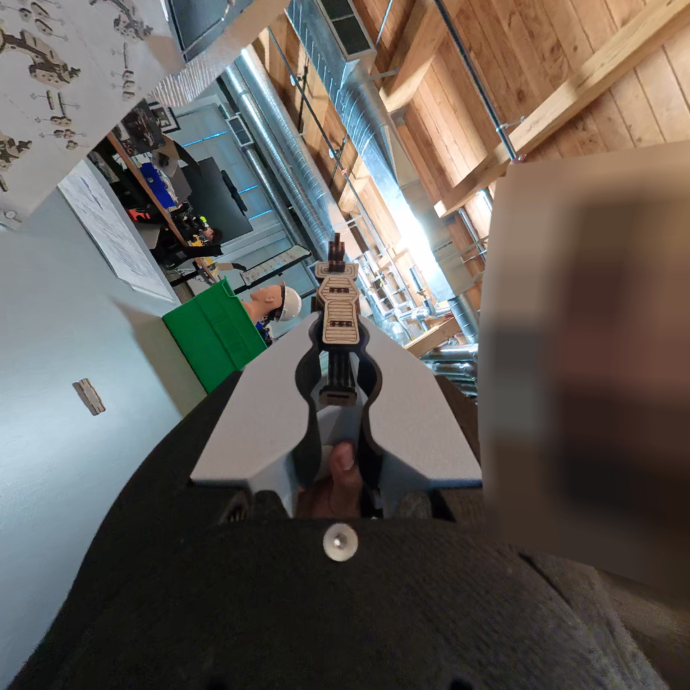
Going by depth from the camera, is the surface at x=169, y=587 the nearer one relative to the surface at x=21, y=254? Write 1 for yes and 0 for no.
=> 1
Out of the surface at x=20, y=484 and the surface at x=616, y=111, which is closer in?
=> the surface at x=20, y=484
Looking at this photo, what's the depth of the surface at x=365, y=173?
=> 4.14 meters
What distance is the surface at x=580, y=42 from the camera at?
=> 1.83 meters
